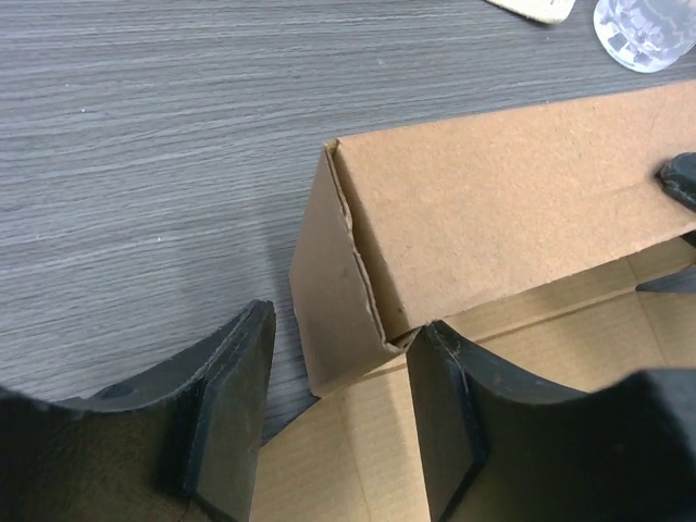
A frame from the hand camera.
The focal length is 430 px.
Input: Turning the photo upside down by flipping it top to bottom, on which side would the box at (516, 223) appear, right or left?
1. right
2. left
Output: 1
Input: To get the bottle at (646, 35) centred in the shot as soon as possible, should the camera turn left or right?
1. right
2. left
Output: 1
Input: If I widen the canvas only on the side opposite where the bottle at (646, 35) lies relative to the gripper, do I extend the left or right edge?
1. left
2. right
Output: 1
